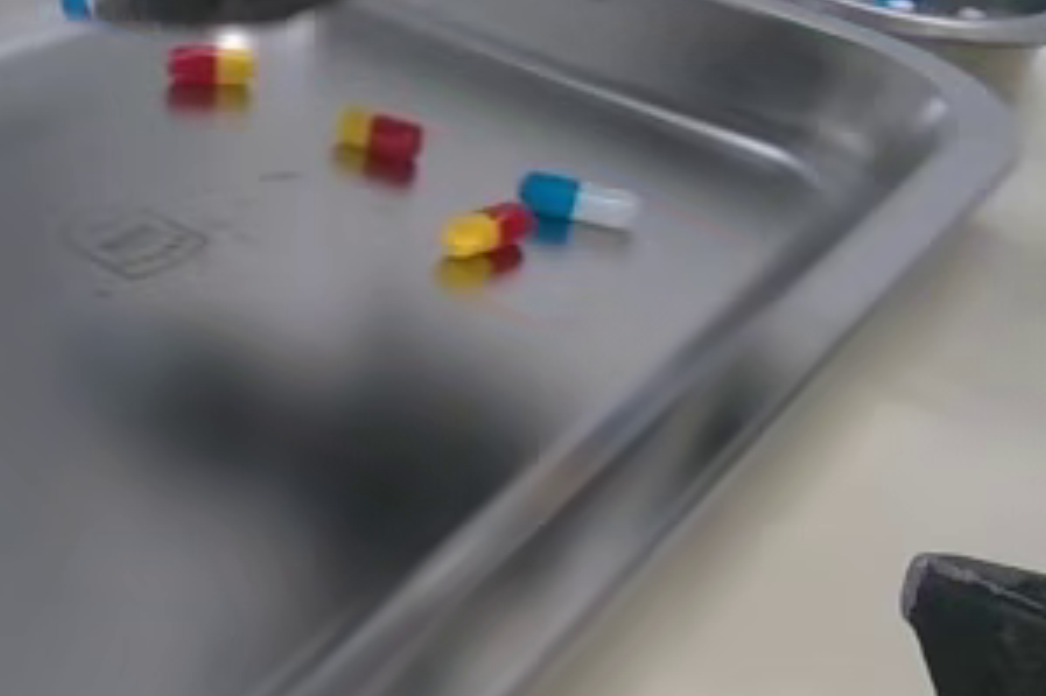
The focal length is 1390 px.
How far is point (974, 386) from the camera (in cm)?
22.8
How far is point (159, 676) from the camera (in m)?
0.16
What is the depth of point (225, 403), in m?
0.21
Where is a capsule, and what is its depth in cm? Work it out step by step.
Pixel: (550, 197)
Edge pixels: (524, 190), (639, 217)
Apparent size = sqrt((639 - 524)**2 + (217 - 190)**2) = 118 px
Physical size ~ 2.3 cm
Depth = focal length * physical size / apparent size = 1390 * 2.3 / 118 = 27.1 cm
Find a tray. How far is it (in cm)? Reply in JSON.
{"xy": [40, 309], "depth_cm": 22.3}
